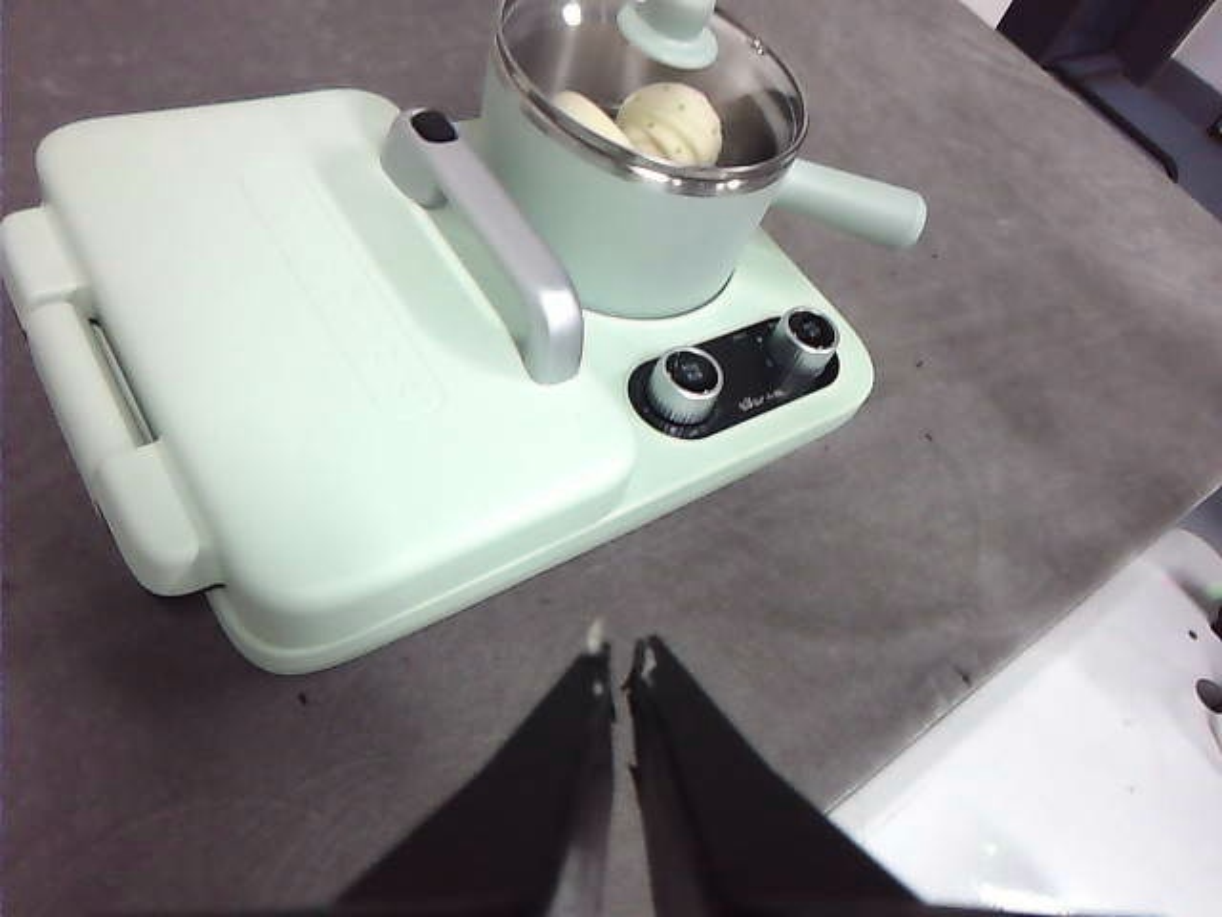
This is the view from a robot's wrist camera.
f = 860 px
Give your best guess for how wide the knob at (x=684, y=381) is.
3.2 centimetres

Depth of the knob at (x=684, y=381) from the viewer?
40.8 centimetres

